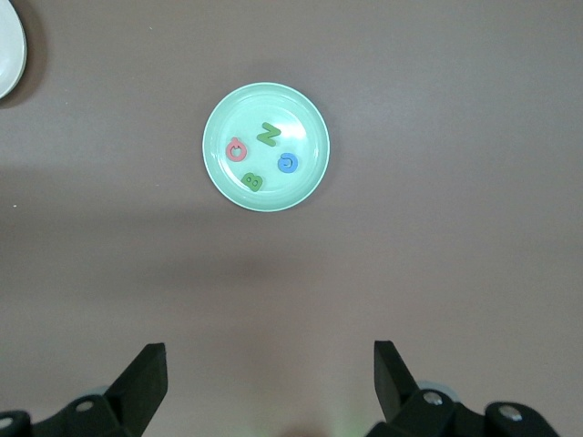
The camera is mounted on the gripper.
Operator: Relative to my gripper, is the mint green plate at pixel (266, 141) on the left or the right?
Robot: left
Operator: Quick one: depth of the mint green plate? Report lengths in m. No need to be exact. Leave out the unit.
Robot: 0.57
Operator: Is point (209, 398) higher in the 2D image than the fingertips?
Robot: no
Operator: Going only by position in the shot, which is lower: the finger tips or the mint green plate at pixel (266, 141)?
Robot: the finger tips
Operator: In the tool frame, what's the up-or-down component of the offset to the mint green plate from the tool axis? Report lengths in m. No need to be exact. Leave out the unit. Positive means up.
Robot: 0.14
